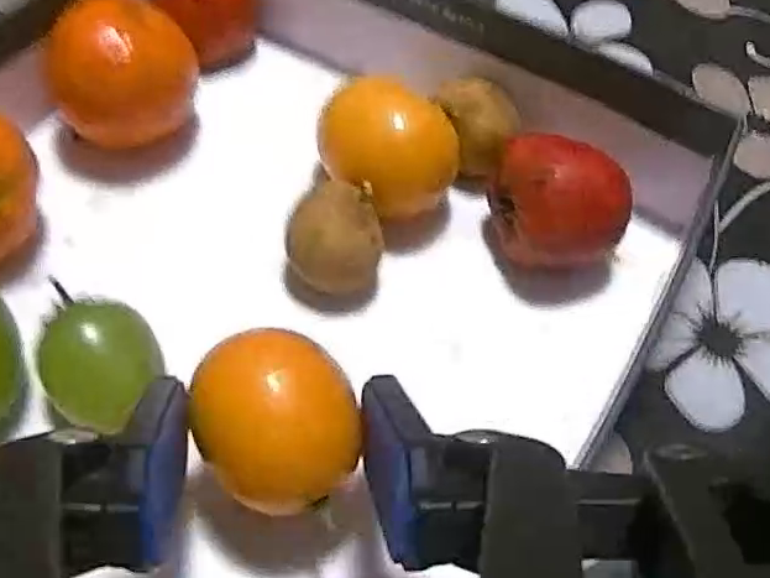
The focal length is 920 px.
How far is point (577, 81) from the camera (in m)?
0.226
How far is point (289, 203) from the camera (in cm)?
23.9
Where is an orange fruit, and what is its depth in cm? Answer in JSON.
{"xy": [272, 417], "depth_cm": 13.6}
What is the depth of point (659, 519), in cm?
7.8
